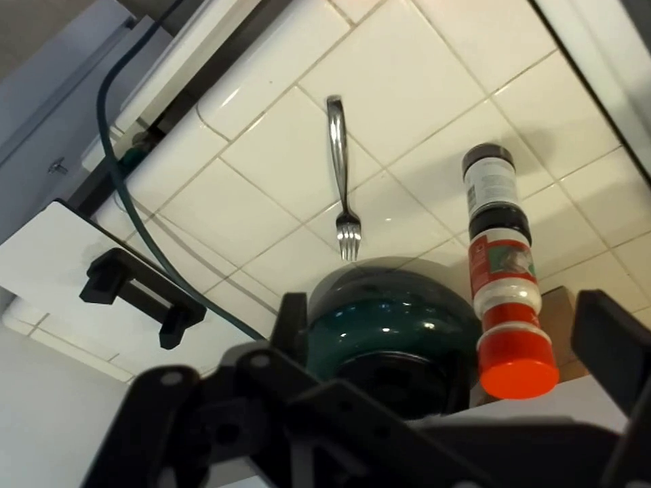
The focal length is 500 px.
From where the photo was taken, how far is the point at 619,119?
0.396 meters

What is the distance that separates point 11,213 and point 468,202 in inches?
28.75

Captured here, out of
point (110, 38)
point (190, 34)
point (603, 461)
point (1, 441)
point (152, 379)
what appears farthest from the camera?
point (110, 38)

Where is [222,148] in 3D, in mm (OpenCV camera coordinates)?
(-95, -89, 465)

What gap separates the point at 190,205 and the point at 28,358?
0.387m

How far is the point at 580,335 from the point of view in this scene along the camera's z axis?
0.498 feet

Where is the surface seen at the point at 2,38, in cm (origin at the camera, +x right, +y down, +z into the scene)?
(-89.5, -57.2, 143.5)

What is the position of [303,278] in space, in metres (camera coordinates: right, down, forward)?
(-0.025, 0.041, 0.581)

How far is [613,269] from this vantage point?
50.2cm

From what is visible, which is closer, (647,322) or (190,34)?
(190,34)

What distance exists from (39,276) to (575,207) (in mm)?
591

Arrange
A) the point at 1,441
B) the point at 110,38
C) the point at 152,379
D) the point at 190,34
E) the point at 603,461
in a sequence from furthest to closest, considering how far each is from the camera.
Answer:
the point at 110,38 → the point at 1,441 → the point at 190,34 → the point at 152,379 → the point at 603,461

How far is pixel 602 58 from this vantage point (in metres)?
0.365

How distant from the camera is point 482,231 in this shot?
355 mm

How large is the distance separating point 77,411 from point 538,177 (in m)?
0.676

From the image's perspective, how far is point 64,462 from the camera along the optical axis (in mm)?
673

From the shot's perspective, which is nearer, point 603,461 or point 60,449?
point 603,461

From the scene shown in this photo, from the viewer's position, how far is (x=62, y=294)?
2.044ft

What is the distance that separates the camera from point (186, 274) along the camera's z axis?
0.600 m

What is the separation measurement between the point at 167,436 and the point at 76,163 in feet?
1.856

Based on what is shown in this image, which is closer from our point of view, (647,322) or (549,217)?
(549,217)

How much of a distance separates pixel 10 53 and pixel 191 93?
129.1cm

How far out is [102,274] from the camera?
53.8 centimetres
